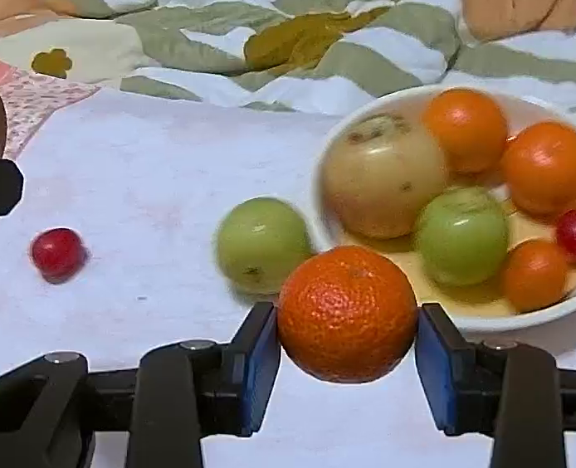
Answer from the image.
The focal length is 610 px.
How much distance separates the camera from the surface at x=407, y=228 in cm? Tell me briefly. 34.6 centimeters, roughly.
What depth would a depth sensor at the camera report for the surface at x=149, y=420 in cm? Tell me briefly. Its depth is about 7.9 centimeters.
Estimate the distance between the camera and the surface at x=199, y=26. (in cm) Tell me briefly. Estimated at 91.2 centimeters.
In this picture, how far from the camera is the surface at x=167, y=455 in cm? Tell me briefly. Its depth is about 7.1 centimeters.
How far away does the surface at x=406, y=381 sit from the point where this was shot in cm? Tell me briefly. I'd estimate 30.8 centimeters.
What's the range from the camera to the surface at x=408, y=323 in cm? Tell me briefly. The camera is 13.4 centimeters from the surface at x=408, y=323.
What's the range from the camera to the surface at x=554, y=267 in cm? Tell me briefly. It's 29.9 centimeters away.
